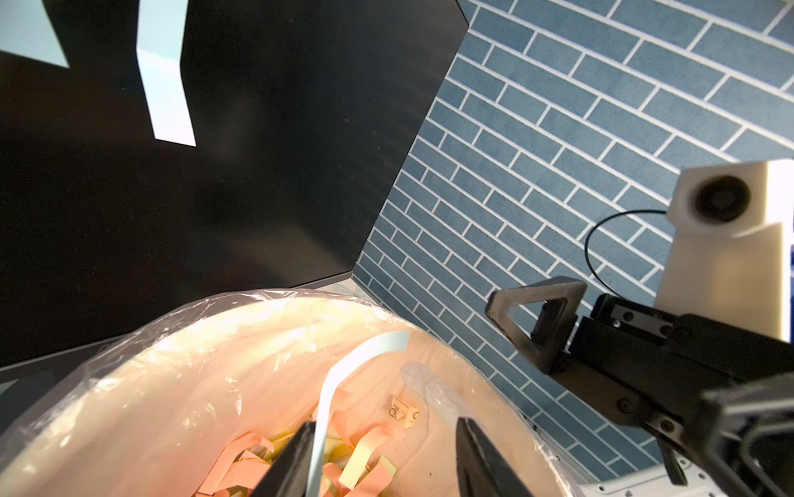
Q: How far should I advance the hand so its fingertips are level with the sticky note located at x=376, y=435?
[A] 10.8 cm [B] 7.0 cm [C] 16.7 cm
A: [A] 10.8 cm
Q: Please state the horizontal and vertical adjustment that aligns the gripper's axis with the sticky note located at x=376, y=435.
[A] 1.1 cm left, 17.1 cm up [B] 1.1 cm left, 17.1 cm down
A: [B] 1.1 cm left, 17.1 cm down
